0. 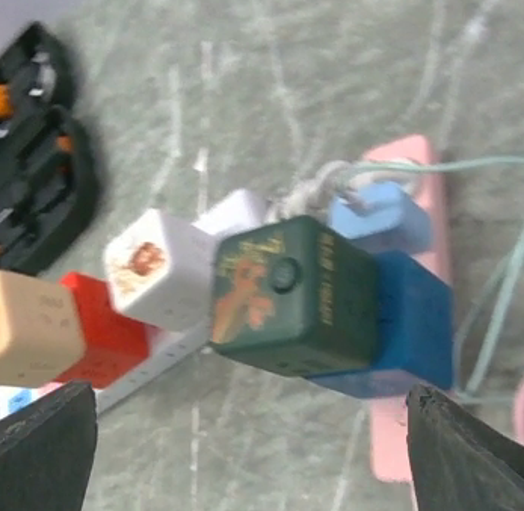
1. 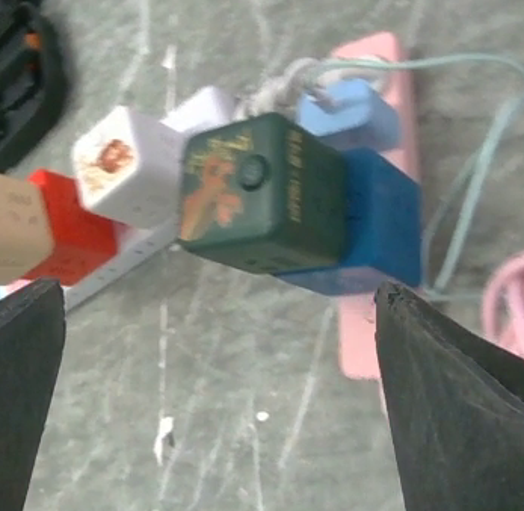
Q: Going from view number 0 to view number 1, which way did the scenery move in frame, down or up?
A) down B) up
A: B)
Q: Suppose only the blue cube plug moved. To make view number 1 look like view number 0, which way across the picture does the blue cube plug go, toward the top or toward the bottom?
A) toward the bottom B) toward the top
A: A)
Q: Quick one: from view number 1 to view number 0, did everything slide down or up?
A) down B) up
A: A)
